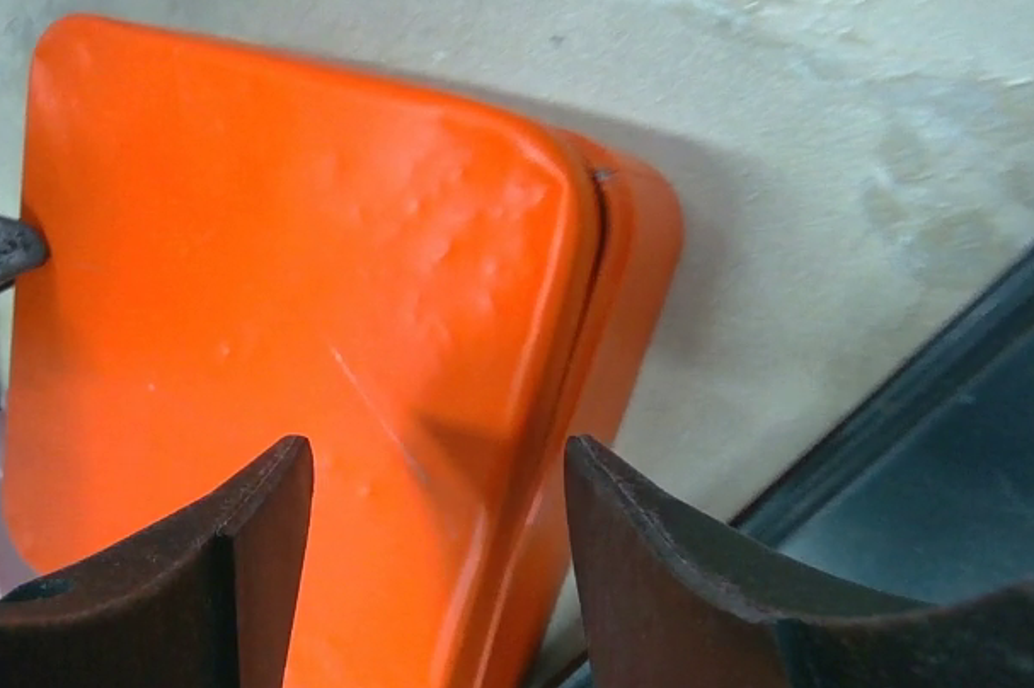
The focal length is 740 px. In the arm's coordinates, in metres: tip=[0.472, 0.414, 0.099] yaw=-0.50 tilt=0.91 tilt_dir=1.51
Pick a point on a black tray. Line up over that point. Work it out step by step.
Black tray: at (1002, 465)
Spot straight below the gripper: (457, 441)
Gap right in the image: about 0.105 m
Gap up in the image: about -0.007 m
Image right, in the arm's axes = (cos(yaw), sin(yaw)) = (cos(-0.50), sin(-0.50)) = (0.878, -0.479)
Image up, in the arm's axes = (-sin(yaw), cos(yaw)) = (0.479, 0.878)
Move = gap right * image right + gap up * image up = 0.105 * (0.878, -0.479) + (-0.007) * (0.479, 0.878) = (0.089, -0.056) m
Target = tip + move = (0.472, 0.414) + (0.089, -0.056) = (0.561, 0.358) m
Distance to move = sqrt(0.089^2 + (-0.056)^2) = 0.105 m
Lined up before moving (within 0.02 m)? 0.105 >= 0.02, so no
